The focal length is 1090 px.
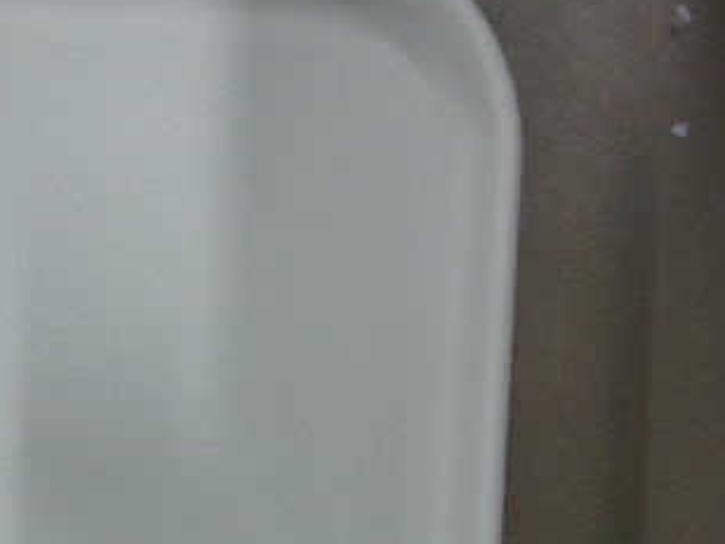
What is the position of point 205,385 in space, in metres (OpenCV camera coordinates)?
(-0.023, 0.017, 0.163)

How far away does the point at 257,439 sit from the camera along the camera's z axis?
0.161 metres

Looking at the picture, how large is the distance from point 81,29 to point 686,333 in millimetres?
101

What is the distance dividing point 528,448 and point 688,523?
2.5 centimetres

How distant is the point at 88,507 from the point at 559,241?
8.0 cm

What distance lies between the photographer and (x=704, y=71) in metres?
0.158

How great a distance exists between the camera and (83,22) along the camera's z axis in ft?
0.547

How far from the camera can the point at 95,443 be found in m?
0.164

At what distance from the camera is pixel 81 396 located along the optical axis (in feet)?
0.539

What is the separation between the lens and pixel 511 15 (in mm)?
161

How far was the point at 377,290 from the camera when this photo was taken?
0.160 metres

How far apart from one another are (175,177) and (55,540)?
0.057 meters

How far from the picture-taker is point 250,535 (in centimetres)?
16.1

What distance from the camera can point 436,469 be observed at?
0.158m

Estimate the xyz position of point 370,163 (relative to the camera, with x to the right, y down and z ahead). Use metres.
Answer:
(0.001, -0.016, 0.161)

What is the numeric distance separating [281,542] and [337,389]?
0.024 m

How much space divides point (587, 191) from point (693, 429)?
0.038m

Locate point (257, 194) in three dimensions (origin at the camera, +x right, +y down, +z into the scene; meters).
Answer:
(-0.016, -0.012, 0.163)
